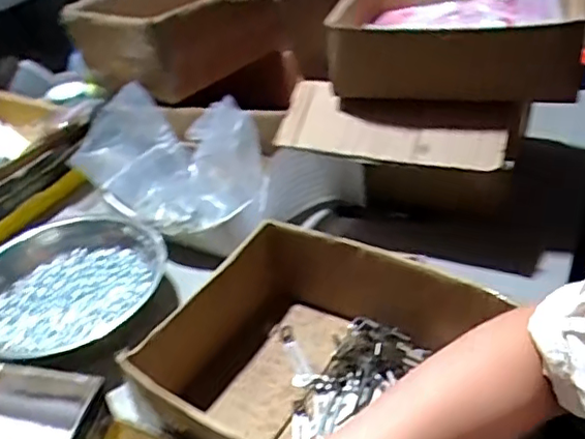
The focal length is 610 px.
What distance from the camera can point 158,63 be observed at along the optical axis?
2.965 ft

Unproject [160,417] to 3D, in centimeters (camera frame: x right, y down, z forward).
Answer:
(-12.1, 18.2, 56.0)

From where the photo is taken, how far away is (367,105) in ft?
2.600

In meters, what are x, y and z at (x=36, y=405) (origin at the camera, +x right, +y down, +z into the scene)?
(-0.228, 0.165, 0.544)

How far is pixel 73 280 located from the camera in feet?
2.713

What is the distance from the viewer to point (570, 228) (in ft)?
3.276

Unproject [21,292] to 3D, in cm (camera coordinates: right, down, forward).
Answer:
(-35.8, 9.6, 80.6)

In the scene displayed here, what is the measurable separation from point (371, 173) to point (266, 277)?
213 mm

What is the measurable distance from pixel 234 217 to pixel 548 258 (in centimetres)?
41.6

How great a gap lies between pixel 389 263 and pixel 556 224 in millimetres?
461

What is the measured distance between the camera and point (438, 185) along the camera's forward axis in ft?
2.627

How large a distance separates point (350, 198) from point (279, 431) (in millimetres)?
389

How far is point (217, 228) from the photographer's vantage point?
2.757 feet

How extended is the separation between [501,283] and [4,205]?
0.696m

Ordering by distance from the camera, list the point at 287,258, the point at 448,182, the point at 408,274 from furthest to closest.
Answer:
1. the point at 448,182
2. the point at 287,258
3. the point at 408,274

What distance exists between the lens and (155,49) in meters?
0.898

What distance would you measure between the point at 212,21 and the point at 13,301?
572 mm

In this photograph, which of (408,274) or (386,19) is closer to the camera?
(408,274)

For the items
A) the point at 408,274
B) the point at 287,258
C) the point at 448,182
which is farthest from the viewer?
the point at 448,182

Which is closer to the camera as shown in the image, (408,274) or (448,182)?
(408,274)

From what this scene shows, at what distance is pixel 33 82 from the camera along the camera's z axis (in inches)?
43.29

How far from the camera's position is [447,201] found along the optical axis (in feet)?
2.757

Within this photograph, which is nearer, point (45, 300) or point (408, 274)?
point (408, 274)
